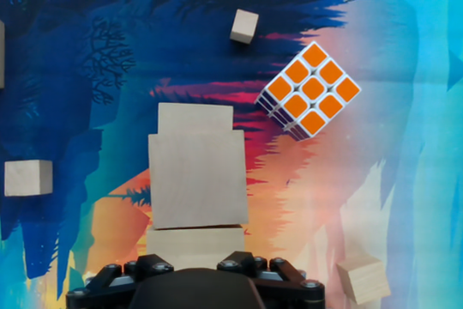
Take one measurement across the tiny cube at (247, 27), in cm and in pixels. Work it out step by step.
Physical size ~ 2.0 cm
Opposite edges: (233, 24), (255, 29)
Size in the image = sqrt((255 - 233)**2 + (29 - 24)**2) = 23 px
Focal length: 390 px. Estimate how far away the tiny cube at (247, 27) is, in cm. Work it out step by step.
Depth = focal length * physical size / size in the image = 390 * 2.0 / 23 = 33.9 cm
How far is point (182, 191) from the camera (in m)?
0.238
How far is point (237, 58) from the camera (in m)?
0.361
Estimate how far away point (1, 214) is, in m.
0.354
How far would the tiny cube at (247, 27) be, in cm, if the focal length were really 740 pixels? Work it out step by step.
Depth = focal length * physical size / size in the image = 740 * 2.0 / 23 = 64.3 cm
